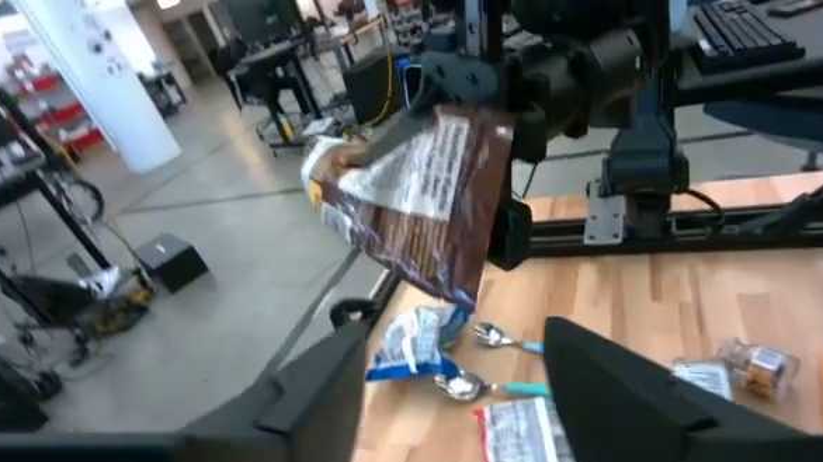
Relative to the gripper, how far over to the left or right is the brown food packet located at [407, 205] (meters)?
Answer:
0.013 m left
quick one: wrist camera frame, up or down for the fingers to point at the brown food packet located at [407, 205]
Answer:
up
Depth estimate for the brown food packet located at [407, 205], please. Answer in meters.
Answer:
0.188 m
